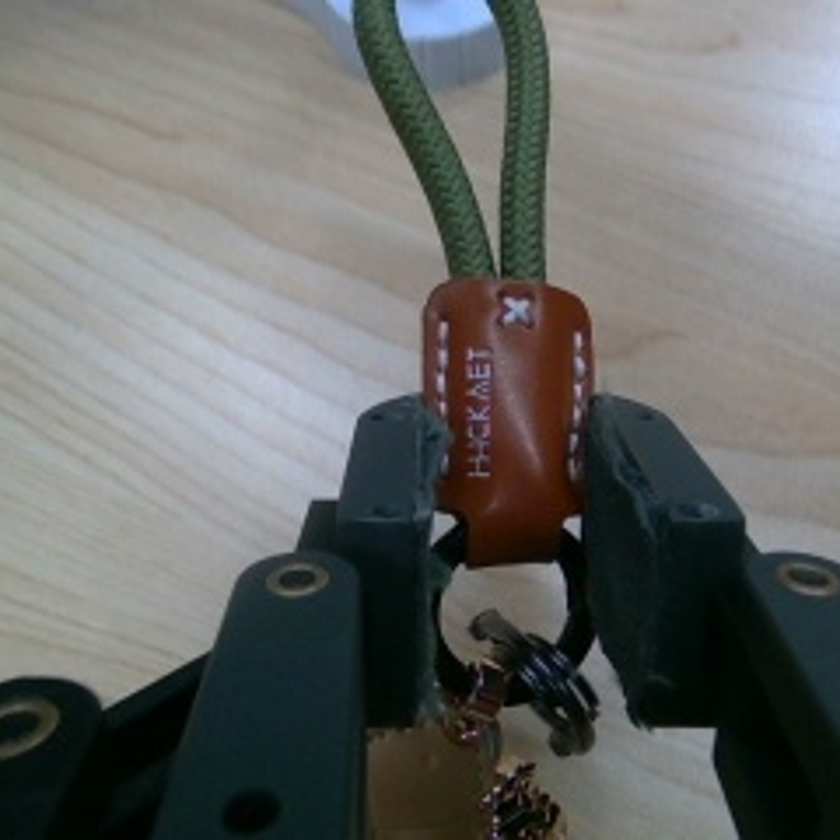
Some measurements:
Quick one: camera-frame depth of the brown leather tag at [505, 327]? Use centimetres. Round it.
Looks like 9 cm.
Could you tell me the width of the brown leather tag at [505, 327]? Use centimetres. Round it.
Probably around 2 cm.
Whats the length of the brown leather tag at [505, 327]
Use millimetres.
It's 35 mm long.
